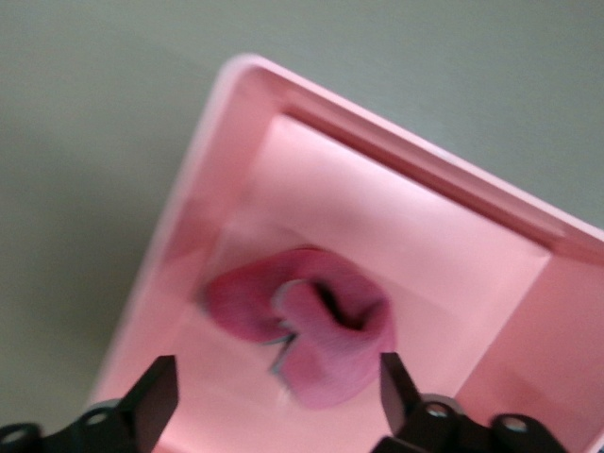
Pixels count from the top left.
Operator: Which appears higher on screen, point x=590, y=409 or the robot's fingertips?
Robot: The robot's fingertips.
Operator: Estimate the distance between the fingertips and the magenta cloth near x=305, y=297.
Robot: ~0.085 meters.
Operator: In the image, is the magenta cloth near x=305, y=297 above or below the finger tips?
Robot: Above.
